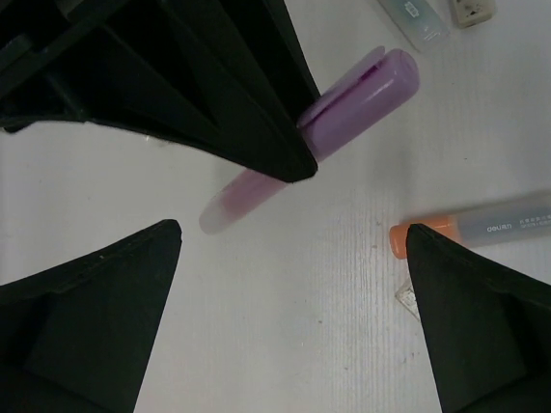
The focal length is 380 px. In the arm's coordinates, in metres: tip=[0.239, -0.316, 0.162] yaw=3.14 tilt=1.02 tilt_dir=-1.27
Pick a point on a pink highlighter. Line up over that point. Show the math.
Pink highlighter: at (382, 80)
Where the gripper would land: (382, 223)
Offset right in the image ≈ 0.043 m
Offset up in the image ≈ 0.047 m
Image right, in the arm's axes = (cos(yaw), sin(yaw)) = (cos(3.14), sin(3.14)) = (-1.000, 0.002)
Image up, in the arm's axes = (-sin(yaw), cos(yaw)) = (-0.002, -1.000)
Move = offset right * image right + offset up * image up = 0.043 * (-1.000, 0.002) + 0.047 * (-0.002, -1.000) = (-0.043, -0.047) m
New position = tip + move = (0.239, -0.316) + (-0.043, -0.047) = (0.196, -0.363) m
Length of the move = sqrt((-0.043)^2 + (-0.047)^2) = 0.064 m
Lined up already (within 0.02 m)? 0.064 >= 0.02, so no
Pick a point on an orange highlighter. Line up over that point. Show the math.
Orange highlighter: at (545, 214)
Where the gripper would land: (382, 223)
Offset right in the image ≈ 0.102 m
Offset up in the image ≈ 0.006 m
Image right, in the arm's axes = (cos(yaw), sin(yaw)) = (cos(3.14), sin(3.14)) = (-1.000, 0.002)
Image up, in the arm's axes = (-sin(yaw), cos(yaw)) = (-0.002, -1.000)
Move = offset right * image right + offset up * image up = 0.102 * (-1.000, 0.002) + 0.006 * (-0.002, -1.000) = (-0.102, -0.006) m
New position = tip + move = (0.239, -0.316) + (-0.102, -0.006) = (0.137, -0.322) m
Length of the move = sqrt((-0.102)^2 + (-0.006)^2) = 0.102 m
Lined up already (within 0.02 m)? 0.102 >= 0.02, so no
